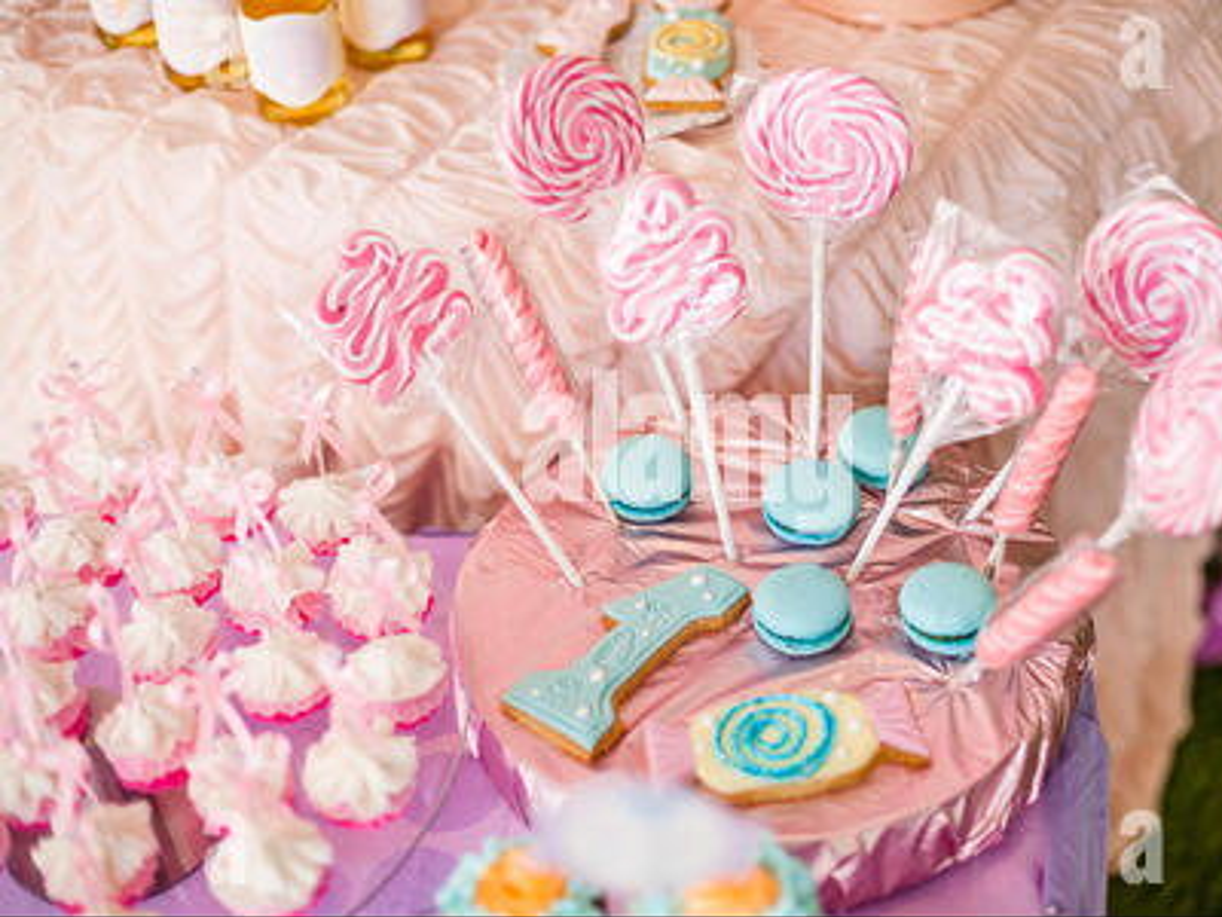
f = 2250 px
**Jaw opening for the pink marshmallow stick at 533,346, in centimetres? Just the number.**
1.8

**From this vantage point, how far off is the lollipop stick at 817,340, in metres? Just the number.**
1.061

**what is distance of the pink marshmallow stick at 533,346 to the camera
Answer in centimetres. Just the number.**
101.1

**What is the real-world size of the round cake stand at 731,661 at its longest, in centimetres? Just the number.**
27.2

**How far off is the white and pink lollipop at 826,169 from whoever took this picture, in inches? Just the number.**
38.8

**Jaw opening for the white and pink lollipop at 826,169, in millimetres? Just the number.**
70

